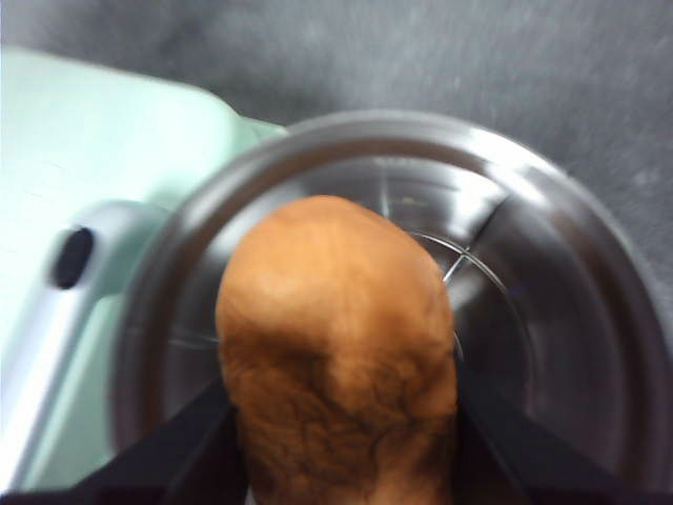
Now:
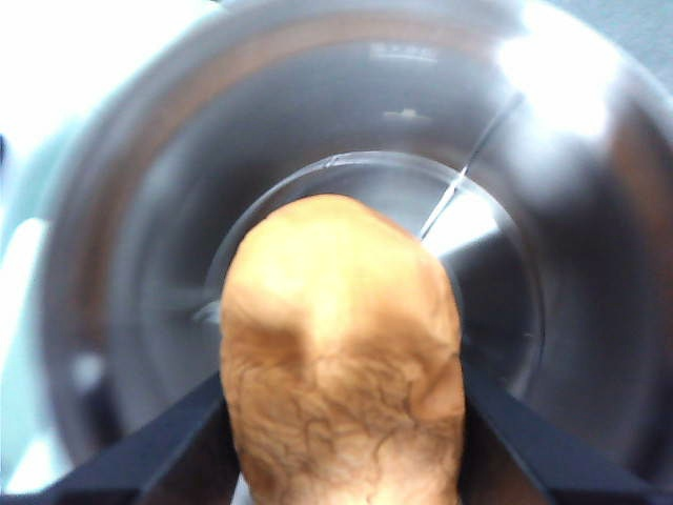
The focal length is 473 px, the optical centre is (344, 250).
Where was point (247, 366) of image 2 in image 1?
moved
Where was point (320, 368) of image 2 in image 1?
moved
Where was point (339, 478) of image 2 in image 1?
moved
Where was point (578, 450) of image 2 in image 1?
on the gripper
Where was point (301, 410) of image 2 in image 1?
moved
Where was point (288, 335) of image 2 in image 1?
moved
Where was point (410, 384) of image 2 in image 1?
moved
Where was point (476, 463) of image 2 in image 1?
on the gripper
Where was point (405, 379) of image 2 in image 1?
moved
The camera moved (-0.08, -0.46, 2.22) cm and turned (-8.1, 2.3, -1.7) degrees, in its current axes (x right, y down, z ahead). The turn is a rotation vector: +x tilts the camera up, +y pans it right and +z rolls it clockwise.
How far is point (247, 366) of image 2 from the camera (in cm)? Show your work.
Match in image 1: it moved, so can't triangulate
Depth: about 8.3 cm
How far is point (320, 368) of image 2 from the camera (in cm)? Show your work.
Match in image 1: it moved, so can't triangulate
Depth: about 7.8 cm
